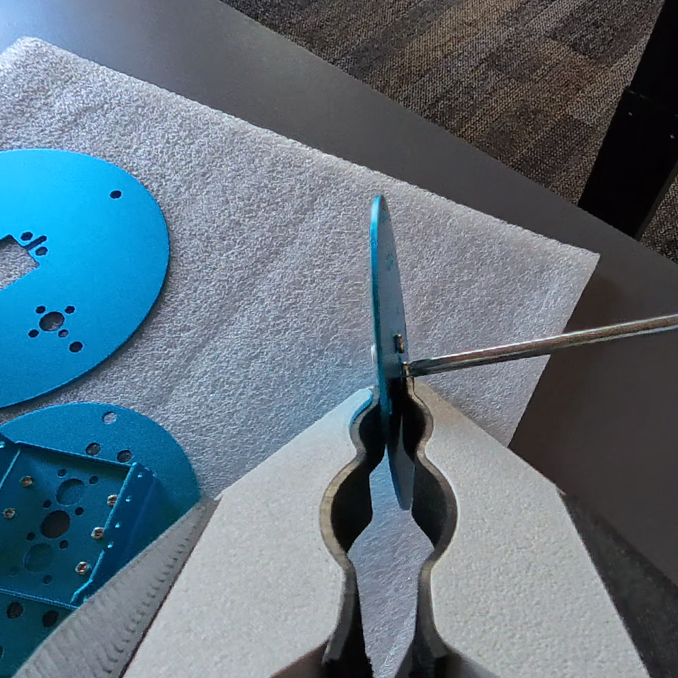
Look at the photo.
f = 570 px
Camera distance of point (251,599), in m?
0.074 metres or so.

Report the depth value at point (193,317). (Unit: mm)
Depth: 214 millimetres.

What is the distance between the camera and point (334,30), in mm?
Point (334,30) sits about 1577 millimetres away.

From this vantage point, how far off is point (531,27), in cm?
Around 155.5 centimetres.

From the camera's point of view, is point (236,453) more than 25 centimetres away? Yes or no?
no

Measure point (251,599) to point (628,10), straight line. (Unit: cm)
Best guess: 189.7 centimetres.

